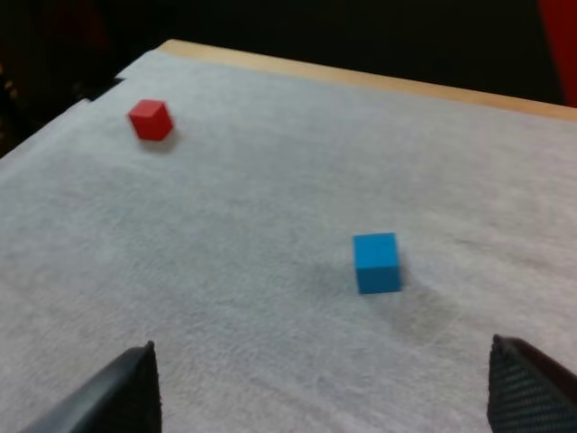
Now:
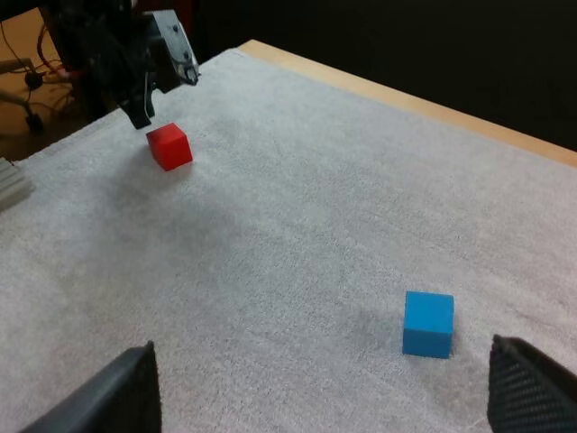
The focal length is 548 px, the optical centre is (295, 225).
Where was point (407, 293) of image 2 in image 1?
[354, 237]
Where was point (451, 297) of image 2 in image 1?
[393, 234]
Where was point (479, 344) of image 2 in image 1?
[426, 273]
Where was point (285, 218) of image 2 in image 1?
[231, 196]
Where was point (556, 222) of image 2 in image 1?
[478, 157]
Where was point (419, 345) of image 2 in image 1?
[372, 282]
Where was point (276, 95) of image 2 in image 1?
[203, 86]
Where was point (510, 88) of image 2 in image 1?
[422, 50]
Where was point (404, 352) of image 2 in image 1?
[360, 293]
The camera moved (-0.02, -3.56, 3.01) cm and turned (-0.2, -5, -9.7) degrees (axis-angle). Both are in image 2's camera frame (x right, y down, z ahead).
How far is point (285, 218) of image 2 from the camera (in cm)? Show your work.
Match in image 1: (231, 196)
Lens distortion: small
Corrected for the turn = (231, 196) rotated by (0.2, 5, 9.7) degrees = (285, 188)
Parallax in y = 188 - 218 = -30 px
Pixels from centre = 188 - 225 = -37 px
Depth = (focal length * move down - pixels from centre * move ahead) / parallax = (548 * (-3.56) - (-37) * 3.01) / (-30) = (-1950.88 - (-111.37)) / (-30) = -1839.51 / (-30) = 61.3 cm
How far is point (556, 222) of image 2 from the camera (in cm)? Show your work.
Match in image 1: (478, 157)
Lens distortion: small
Corrected for the turn = (478, 157) rotated by (0.2, 5, 9.7) degrees = (542, 190)
Parallax in y = 190 - 222 = -32 px
Pixels from centre = 190 - 225 = -35 px
Depth = (focal length * move down - pixels from centre * move ahead) / parallax = (548 * (-3.56) - (-35) * 3.01) / (-32) = (-1950.88 - (-105.35)) / (-32) = -1845.53 / (-32) = 57.7 cm
